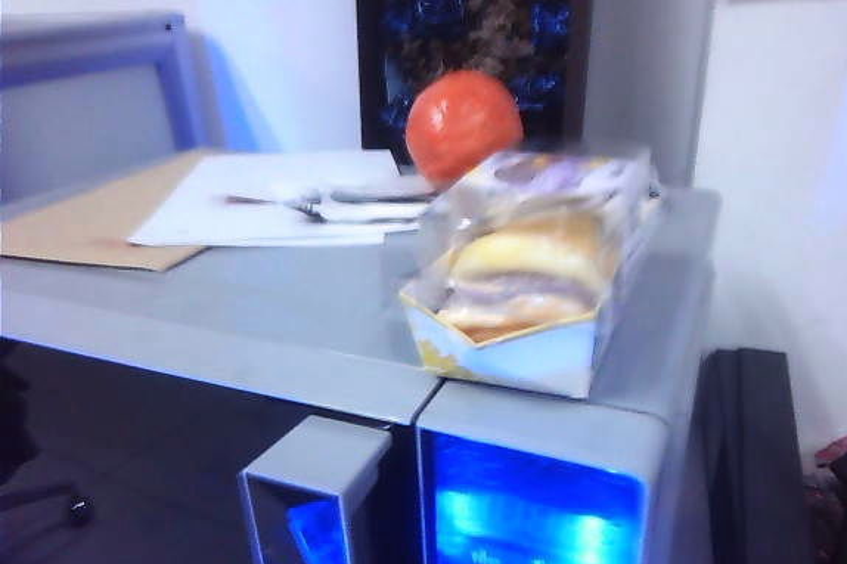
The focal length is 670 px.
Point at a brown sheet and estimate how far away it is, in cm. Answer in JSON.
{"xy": [89, 220], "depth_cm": 39.6}
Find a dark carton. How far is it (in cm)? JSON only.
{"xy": [472, 49], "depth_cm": 65.3}
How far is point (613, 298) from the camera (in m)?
0.236
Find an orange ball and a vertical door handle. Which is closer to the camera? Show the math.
Orange ball: pixel (465, 123), depth ≈ 42.0 cm
Vertical door handle: pixel (317, 545), depth ≈ 21.3 cm
Comparison: 21.3 < 42.0
Closer: vertical door handle
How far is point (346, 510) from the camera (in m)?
0.204
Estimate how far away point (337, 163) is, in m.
0.515
